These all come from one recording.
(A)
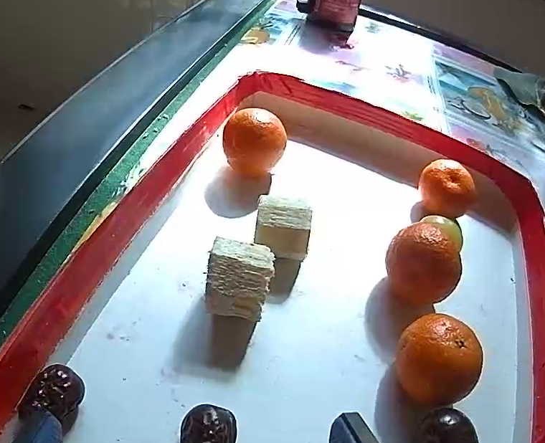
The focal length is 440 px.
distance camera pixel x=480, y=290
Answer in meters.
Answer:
0.222
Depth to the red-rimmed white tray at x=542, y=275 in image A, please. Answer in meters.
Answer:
0.214
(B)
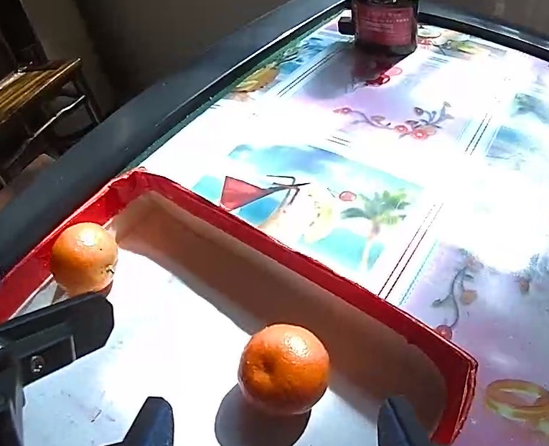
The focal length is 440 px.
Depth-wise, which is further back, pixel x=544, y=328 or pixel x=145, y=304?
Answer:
pixel x=145, y=304
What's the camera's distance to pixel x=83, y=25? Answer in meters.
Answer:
1.603
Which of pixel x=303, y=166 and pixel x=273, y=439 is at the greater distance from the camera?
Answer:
pixel x=303, y=166
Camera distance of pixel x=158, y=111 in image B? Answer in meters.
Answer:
0.327
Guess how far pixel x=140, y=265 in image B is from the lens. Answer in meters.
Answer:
0.227
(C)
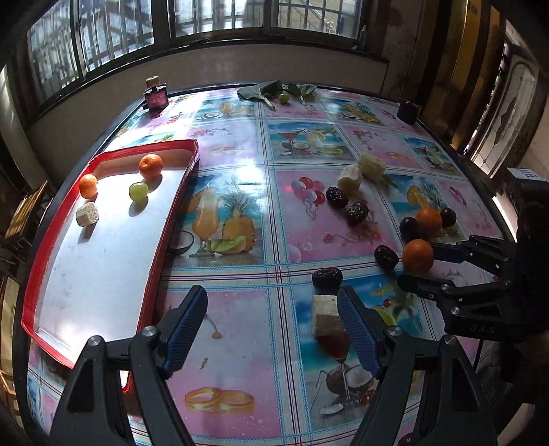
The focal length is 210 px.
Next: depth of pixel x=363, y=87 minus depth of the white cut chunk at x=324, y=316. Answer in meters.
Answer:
0.931
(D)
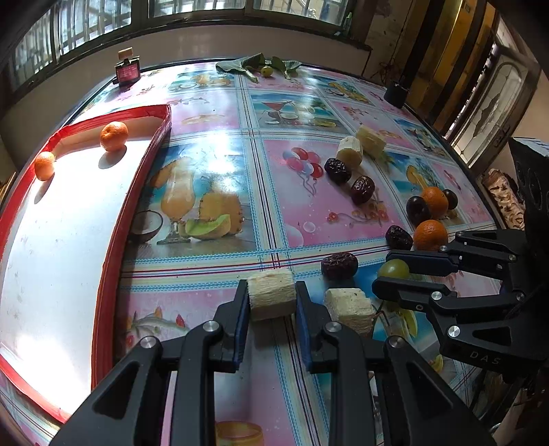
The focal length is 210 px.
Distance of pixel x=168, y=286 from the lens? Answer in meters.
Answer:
0.121
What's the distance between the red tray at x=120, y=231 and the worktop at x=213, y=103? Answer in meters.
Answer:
0.231
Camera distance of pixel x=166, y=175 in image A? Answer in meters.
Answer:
0.209
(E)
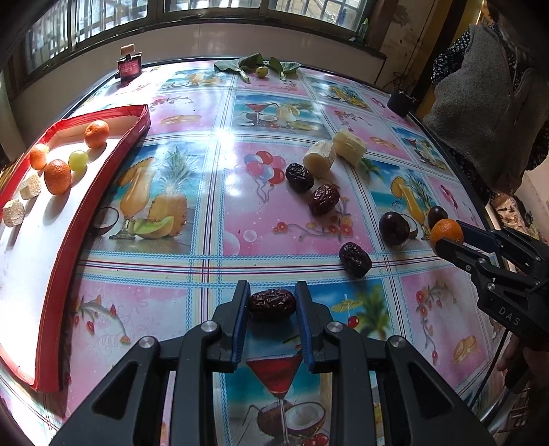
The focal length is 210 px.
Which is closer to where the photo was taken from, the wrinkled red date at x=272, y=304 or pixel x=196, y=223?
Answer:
wrinkled red date at x=272, y=304
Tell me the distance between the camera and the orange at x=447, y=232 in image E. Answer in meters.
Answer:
0.138
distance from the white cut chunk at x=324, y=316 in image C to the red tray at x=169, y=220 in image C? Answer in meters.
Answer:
0.156
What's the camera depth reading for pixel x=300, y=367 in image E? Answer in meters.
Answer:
0.111
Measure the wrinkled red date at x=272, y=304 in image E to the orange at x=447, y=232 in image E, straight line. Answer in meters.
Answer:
0.161
